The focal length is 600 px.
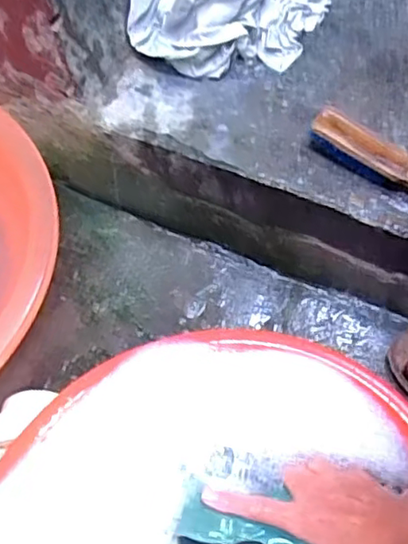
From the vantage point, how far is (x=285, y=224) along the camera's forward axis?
2.228 ft

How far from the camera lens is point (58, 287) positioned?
2.480 ft

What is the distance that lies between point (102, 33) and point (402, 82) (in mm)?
346

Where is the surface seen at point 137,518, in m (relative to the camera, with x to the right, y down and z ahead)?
(-0.053, 0.200, 0.494)

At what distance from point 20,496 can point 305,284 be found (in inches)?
15.26

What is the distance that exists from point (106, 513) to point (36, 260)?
265 millimetres

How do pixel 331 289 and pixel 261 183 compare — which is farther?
pixel 331 289

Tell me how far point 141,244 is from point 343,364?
331 millimetres

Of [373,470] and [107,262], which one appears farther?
[107,262]

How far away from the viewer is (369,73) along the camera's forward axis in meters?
0.72

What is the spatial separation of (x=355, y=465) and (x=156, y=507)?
16.7 centimetres

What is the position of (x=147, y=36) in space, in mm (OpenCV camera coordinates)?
(-63, -272, 724)

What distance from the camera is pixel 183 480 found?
50.1cm

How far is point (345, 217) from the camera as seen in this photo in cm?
62.3

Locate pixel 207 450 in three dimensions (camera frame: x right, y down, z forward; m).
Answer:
(0.004, 0.152, 0.512)

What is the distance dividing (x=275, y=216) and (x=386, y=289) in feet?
0.50

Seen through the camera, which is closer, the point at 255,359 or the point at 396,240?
the point at 255,359

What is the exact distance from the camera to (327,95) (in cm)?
71.2

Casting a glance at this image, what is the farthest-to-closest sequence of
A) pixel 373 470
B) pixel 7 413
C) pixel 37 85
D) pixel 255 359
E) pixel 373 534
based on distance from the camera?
pixel 37 85
pixel 7 413
pixel 255 359
pixel 373 470
pixel 373 534

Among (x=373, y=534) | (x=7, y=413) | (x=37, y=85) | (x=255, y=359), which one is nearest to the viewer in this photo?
(x=373, y=534)

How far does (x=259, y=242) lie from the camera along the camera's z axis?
721mm

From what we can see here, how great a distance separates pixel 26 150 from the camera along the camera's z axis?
67.8 cm

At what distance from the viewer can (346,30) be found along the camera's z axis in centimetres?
76.4
